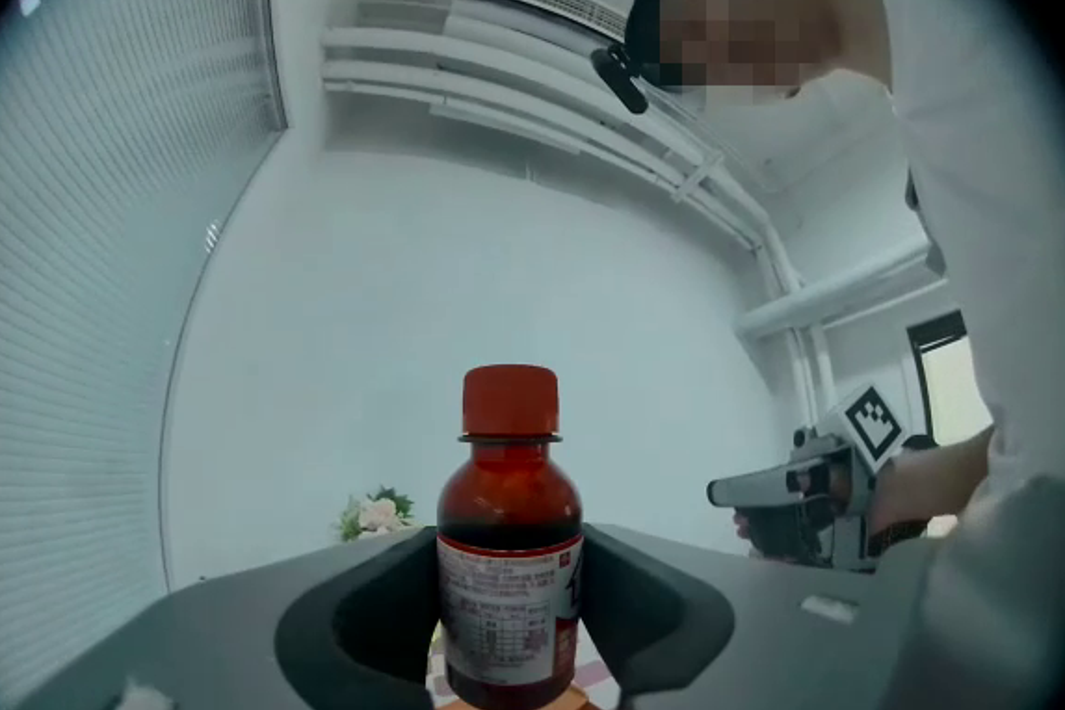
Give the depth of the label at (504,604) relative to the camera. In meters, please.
0.079

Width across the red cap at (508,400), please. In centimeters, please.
3.4

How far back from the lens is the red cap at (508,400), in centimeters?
9.6

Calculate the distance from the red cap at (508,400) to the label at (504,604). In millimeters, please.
70

